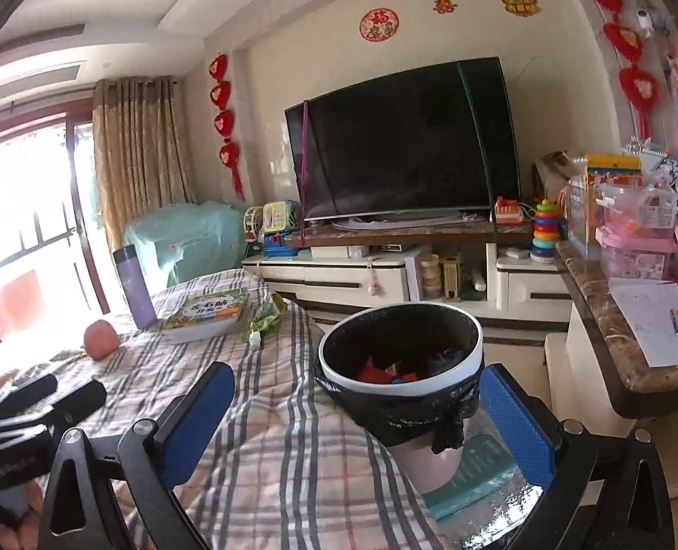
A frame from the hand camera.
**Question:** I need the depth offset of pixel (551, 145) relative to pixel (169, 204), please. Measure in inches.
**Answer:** approximately -51.5 in

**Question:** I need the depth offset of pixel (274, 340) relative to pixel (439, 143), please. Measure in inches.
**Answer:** approximately -29.7 in

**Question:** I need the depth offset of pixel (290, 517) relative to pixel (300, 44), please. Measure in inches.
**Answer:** approximately -54.2 in

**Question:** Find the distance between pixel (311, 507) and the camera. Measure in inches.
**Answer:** approximately 6.7 in

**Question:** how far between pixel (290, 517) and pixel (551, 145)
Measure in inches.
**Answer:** approximately 62.8 in

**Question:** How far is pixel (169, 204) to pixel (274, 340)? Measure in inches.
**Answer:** approximately 99.8 in

